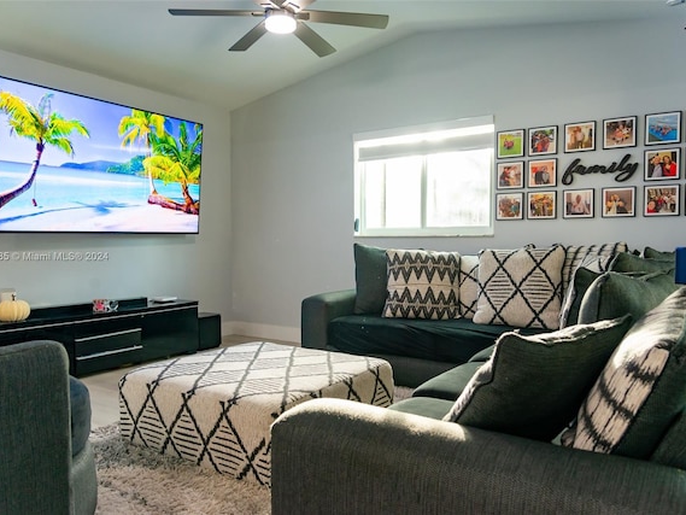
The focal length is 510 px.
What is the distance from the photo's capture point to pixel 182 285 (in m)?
5.08

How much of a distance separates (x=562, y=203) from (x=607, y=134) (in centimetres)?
55

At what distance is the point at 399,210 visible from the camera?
4.73 metres

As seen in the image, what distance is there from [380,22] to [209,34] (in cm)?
153

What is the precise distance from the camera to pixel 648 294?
146 cm

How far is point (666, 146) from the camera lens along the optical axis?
343 centimetres

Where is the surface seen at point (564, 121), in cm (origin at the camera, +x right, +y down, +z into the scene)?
(163, -100, 379)

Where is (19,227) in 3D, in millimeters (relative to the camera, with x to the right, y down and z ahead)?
(-2264, -211, 3588)

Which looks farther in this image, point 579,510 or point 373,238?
point 373,238

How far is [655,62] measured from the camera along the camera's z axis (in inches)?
136

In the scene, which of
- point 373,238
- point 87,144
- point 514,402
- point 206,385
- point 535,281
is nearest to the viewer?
point 514,402

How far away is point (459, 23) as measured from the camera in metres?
4.02

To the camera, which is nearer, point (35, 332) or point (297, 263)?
point (35, 332)

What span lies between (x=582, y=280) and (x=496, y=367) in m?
0.86

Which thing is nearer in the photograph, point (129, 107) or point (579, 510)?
point (579, 510)

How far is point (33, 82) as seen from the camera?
3791mm

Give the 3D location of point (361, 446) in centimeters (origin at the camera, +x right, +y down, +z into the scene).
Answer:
(3, 36, 99)

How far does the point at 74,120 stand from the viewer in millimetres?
3814

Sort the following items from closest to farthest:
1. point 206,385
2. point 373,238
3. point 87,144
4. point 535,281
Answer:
1. point 206,385
2. point 535,281
3. point 87,144
4. point 373,238

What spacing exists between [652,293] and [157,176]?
3.99 m

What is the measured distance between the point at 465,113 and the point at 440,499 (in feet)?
12.3

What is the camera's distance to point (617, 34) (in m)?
3.57

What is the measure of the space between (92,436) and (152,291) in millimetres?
2376
